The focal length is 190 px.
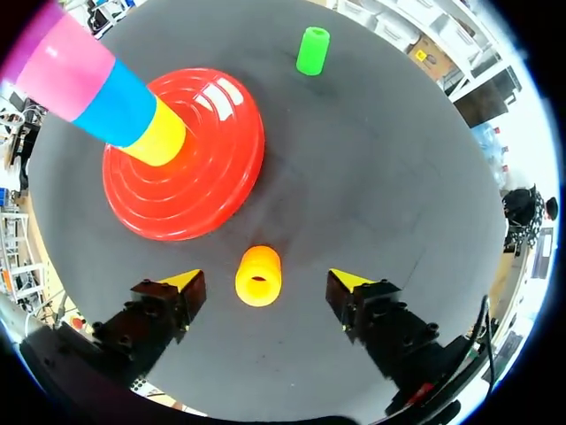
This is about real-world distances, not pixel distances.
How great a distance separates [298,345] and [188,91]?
0.867 ft

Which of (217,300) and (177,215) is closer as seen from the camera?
(177,215)

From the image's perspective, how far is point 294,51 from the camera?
160 millimetres

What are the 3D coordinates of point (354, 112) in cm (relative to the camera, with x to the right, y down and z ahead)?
(8.2, -9.6, 15.8)

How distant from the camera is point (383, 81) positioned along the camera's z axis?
16.1cm

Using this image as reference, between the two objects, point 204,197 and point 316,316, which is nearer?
point 204,197

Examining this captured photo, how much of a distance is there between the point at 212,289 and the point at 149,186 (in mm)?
105

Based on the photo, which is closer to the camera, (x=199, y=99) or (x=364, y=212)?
(x=199, y=99)

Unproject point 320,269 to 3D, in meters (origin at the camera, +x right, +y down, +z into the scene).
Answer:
(0.042, 0.055, 0.154)

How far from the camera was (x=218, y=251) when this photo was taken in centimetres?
15.2

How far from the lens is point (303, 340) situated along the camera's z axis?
15.1cm

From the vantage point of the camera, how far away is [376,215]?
0.156m

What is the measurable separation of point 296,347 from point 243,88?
0.821ft

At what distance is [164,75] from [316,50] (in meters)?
0.154

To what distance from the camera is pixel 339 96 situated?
15.9cm

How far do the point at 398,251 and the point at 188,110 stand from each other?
23.6 centimetres

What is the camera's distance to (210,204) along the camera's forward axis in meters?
0.132

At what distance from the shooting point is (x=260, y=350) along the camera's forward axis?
14.9 centimetres

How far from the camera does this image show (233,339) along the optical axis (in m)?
0.149

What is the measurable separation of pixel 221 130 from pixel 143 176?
0.249ft

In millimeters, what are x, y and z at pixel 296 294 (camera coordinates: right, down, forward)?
(21, 77, 152)
